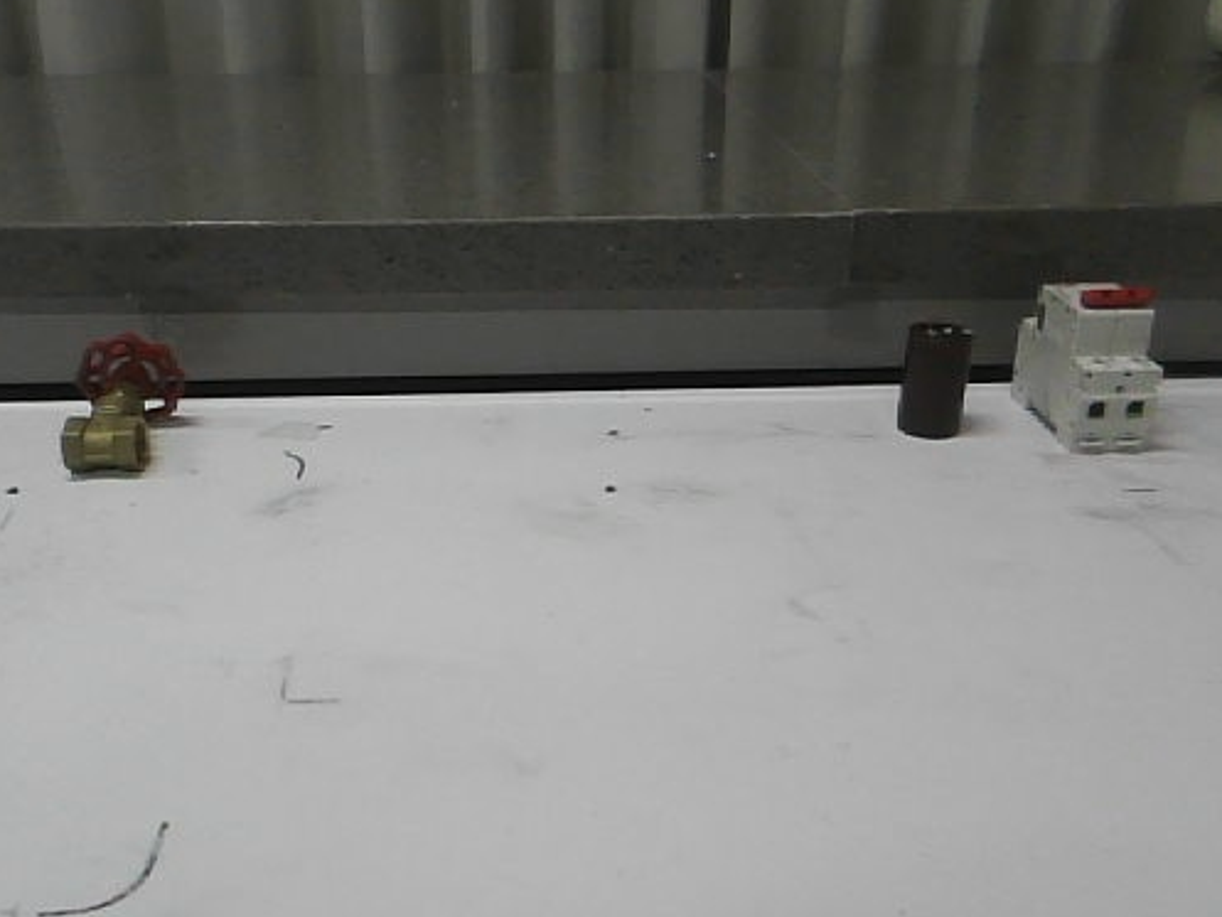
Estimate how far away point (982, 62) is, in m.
1.220
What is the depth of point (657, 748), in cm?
37.8
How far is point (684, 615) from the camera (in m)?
0.451
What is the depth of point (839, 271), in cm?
62.5
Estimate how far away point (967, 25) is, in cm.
121.3
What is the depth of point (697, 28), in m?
1.191
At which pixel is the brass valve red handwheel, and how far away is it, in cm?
(134, 384), 60.2 cm
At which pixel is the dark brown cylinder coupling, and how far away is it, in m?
(933, 384), 0.578 m
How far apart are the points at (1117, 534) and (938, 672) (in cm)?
14.0
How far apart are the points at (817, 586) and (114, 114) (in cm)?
102.8
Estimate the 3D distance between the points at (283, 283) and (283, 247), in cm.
1.9
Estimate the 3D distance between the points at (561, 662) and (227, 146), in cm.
103.1
